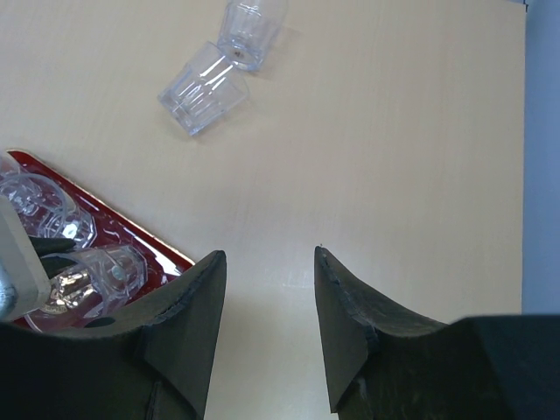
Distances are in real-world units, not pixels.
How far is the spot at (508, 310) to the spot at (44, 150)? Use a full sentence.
The 3D distance between the spot at (508, 310) and the spot at (44, 150) comes to 48 cm.
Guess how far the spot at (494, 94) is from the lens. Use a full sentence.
Seen from the camera, the spot at (494, 94) lies at a depth of 39 cm.
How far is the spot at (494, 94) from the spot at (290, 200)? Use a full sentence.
The spot at (494, 94) and the spot at (290, 200) sit about 27 cm from each other.
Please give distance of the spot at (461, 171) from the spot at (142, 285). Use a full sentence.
The 3D distance between the spot at (461, 171) and the spot at (142, 285) comes to 34 cm.
